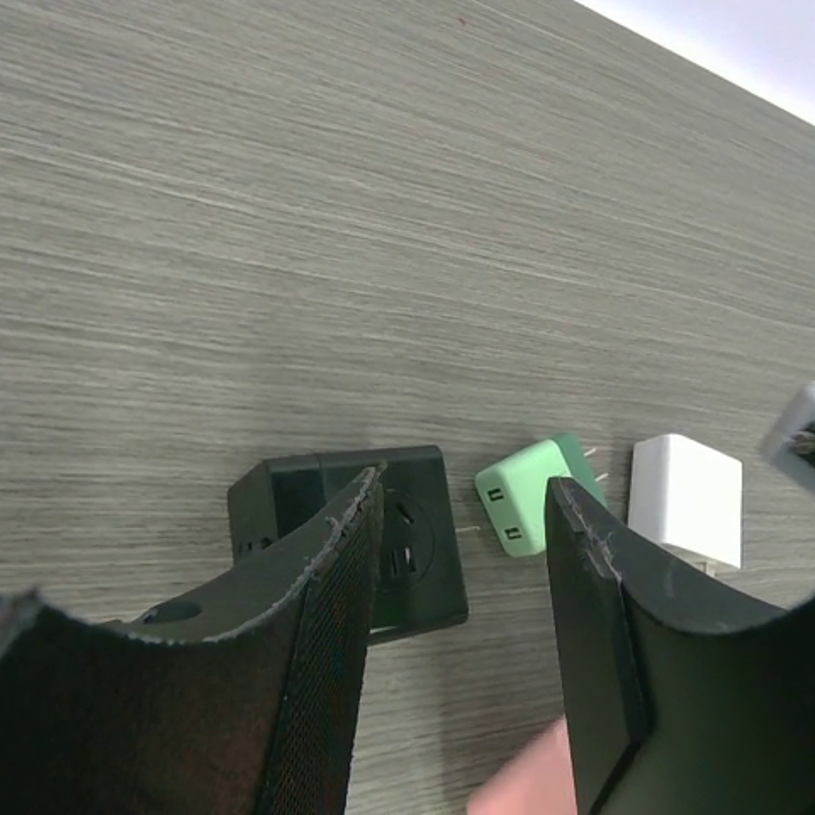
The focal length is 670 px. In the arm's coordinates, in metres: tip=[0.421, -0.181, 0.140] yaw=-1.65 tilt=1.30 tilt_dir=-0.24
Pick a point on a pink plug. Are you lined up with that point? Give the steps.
Pink plug: pixel (533, 785)
Going straight down, the gripper lands at: (306, 566)
Error right in the picture ≈ 0.096 m
Error up in the picture ≈ -0.079 m
Picture right, in the arm's axes = (cos(yaw), sin(yaw)) = (cos(-1.65), sin(-1.65)) = (-0.079, -0.997)
Picture up, in the arm's axes = (-sin(yaw), cos(yaw)) = (0.997, -0.079)
Move = error right · picture right + error up · picture up = 0.096 · (-0.079, -0.997) + (-0.079) · (0.997, -0.079) = (-0.086, -0.089) m
New position = tip + move = (0.421, -0.181) + (-0.086, -0.089) = (0.335, -0.270) m
Distance to move = √((-0.086)² + (-0.089)²) = 0.124 m
Lined up (within 0.02 m)? 0.124 ≥ 0.02, so no
